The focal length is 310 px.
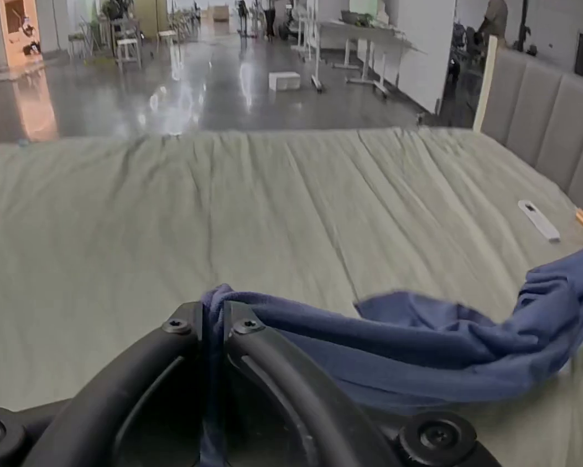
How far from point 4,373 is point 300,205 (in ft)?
1.985

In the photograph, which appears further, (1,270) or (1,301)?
(1,270)

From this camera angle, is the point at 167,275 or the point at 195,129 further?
the point at 195,129

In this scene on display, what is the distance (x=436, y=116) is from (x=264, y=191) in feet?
8.962

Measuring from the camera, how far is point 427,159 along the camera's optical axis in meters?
0.894

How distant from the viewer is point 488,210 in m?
0.708

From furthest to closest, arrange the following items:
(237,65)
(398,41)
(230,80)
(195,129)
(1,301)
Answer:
(237,65), (230,80), (398,41), (195,129), (1,301)

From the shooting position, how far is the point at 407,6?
2715mm

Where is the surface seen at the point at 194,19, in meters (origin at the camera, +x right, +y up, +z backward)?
(-1.859, 4.446, -5.273)

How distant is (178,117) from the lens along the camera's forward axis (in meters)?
2.366

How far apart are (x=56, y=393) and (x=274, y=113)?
2.541 m

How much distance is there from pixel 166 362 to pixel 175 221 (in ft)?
1.762

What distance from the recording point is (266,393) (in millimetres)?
76

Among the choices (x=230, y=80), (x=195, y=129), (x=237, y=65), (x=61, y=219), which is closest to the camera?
(x=61, y=219)

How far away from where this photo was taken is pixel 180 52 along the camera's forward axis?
180.36 inches

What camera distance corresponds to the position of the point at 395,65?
3248 mm

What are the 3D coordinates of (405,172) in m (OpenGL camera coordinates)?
(0.314, 0.152, -0.822)

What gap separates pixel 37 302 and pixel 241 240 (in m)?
0.364

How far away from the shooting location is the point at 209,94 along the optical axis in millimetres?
2865

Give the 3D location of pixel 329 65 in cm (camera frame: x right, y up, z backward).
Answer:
(68.0, 248.3, -433.9)

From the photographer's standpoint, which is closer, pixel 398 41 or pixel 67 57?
pixel 398 41

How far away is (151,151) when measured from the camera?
2.585ft

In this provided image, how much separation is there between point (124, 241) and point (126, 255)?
3.9 centimetres
